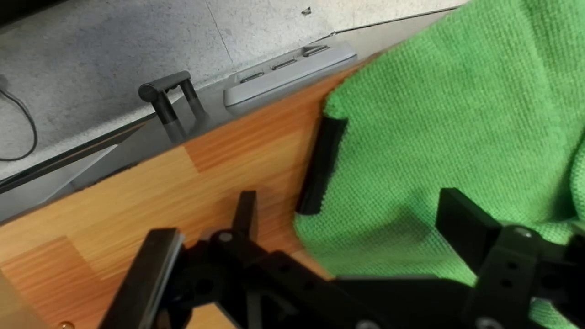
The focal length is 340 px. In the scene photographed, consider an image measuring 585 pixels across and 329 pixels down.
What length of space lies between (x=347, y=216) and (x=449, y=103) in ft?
0.242

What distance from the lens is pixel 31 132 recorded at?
0.701m

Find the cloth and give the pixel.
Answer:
(412, 137)

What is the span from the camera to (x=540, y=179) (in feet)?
0.540

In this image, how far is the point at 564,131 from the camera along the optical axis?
15.9cm

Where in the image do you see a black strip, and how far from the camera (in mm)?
(320, 169), 167 mm

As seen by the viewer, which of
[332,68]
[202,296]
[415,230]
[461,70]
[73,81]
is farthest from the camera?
[73,81]

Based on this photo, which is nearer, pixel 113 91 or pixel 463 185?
pixel 463 185

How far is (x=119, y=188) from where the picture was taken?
0.171 metres

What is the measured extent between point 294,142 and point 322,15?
59.8 centimetres

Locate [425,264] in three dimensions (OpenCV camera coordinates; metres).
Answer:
(0.072, 0.054, 0.183)

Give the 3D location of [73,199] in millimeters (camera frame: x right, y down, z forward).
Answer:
(-110, 17, 169)

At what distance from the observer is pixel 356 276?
7.68 inches

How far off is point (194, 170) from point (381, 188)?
9.7 cm

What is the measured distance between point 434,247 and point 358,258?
4.0 cm

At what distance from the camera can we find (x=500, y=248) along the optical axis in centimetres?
10.0

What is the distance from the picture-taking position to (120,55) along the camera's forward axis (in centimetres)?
67.2

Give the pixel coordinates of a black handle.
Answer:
(164,100)

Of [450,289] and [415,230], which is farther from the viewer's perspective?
[415,230]

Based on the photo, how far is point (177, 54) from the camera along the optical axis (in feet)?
2.245
